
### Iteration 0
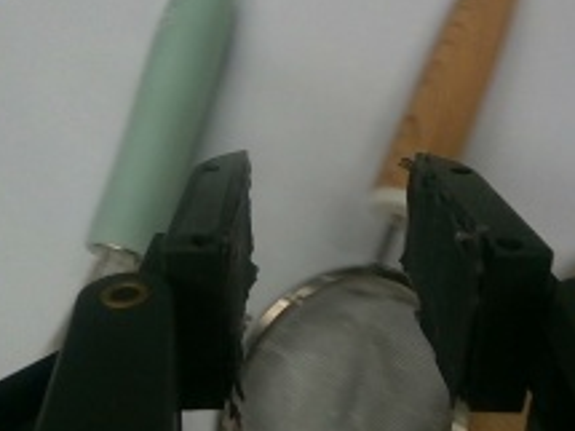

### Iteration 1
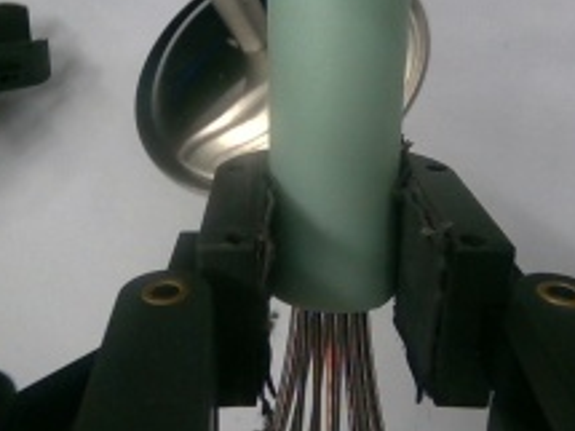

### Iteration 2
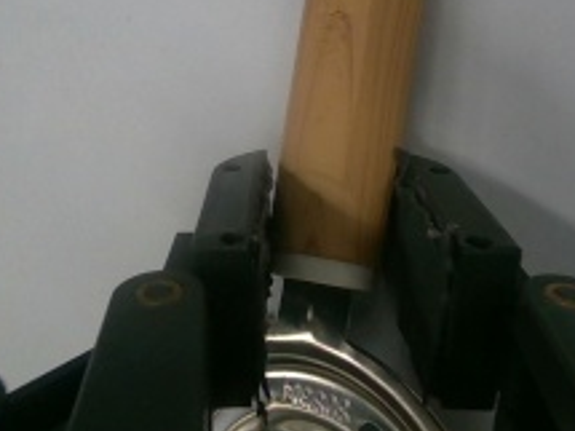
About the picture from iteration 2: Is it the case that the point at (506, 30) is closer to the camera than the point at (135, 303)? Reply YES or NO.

NO.

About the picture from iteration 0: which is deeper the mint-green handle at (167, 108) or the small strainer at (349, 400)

mint-green handle

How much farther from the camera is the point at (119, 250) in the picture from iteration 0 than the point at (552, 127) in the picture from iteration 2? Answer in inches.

2.5

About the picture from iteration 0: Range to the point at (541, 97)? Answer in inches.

7.8

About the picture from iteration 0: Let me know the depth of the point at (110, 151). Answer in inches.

8.1

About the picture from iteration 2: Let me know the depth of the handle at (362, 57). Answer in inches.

3.5

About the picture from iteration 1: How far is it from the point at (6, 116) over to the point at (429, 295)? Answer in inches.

12.4

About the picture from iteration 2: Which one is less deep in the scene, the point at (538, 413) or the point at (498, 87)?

point at (538, 413)

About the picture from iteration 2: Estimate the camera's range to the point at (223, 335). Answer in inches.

3.1

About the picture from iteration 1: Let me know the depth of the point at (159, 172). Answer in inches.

10.8

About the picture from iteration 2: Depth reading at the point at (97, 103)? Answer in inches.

5.2

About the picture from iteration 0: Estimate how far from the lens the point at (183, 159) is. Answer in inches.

7.3

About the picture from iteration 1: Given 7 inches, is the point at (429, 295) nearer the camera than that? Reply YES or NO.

YES.

